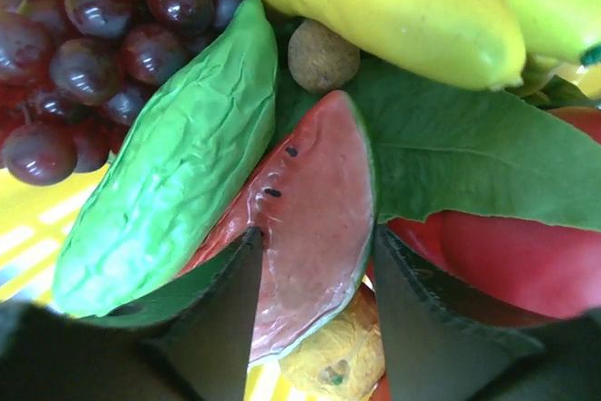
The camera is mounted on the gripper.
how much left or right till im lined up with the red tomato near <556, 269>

Probably 0.063 metres right.

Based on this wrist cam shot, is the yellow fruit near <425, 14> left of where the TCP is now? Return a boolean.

False

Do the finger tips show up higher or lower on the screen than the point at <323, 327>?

In the image, the finger tips appear higher than the point at <323, 327>.

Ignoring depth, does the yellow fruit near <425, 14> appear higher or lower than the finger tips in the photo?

In the photo, the yellow fruit near <425, 14> appears higher than the finger tips.

